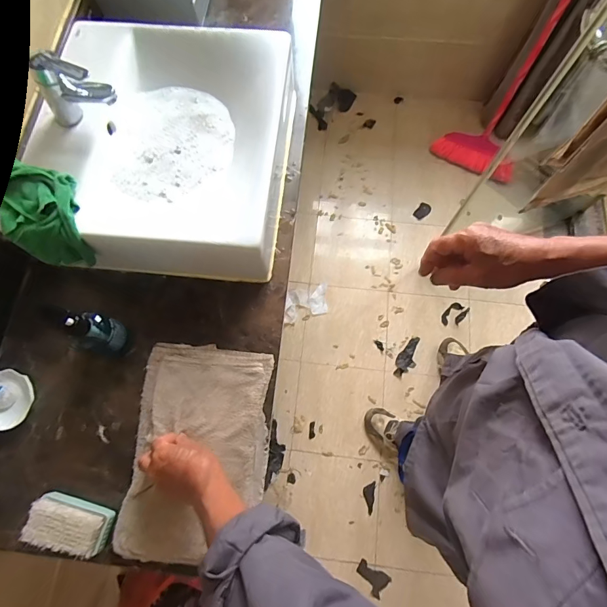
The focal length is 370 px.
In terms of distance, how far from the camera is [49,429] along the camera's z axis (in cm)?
67.5

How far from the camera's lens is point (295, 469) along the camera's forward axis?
1301 mm

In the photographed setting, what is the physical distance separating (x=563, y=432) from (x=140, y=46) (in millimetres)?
918

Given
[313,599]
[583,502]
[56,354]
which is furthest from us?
[56,354]

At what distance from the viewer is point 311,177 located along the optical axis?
1522 millimetres

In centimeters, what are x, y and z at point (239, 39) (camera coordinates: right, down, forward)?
(-12.3, -50.9, 72.0)

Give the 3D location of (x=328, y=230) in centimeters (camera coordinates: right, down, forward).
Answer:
(9.9, -29.4, 149.8)

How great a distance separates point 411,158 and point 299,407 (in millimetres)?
1116

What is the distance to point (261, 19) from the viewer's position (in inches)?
36.36

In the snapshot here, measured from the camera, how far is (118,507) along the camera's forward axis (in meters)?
0.633

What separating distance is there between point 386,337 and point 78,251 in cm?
104.5

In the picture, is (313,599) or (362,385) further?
(362,385)

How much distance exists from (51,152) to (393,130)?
1.388m

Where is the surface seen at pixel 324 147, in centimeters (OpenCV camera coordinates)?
(8.6, -64.9, 155.5)

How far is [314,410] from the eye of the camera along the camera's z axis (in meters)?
1.339

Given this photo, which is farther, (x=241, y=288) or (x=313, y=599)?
(x=241, y=288)

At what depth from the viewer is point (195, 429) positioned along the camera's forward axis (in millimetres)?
631

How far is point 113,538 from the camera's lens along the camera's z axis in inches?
24.12

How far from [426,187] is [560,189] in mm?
650

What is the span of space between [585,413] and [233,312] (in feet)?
1.921

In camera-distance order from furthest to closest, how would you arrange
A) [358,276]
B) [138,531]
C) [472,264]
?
[358,276], [138,531], [472,264]

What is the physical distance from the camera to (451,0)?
1294 millimetres
